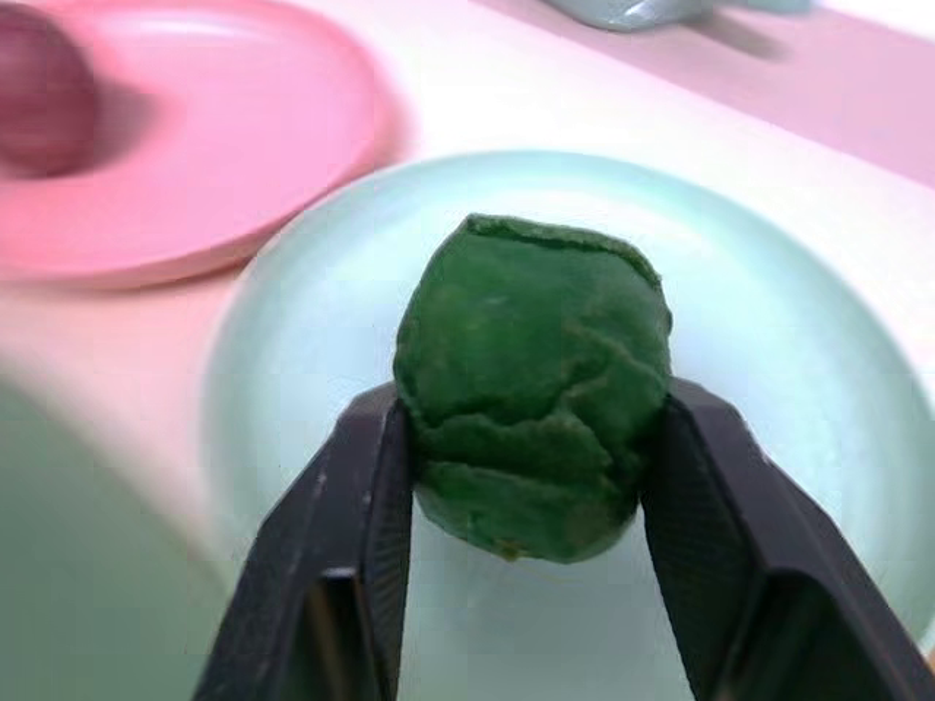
For the dark green bumpy ball at 532,387, the width is 3.7 cm.
The estimated depth of the dark green bumpy ball at 532,387 from the camera is 7.4 cm.
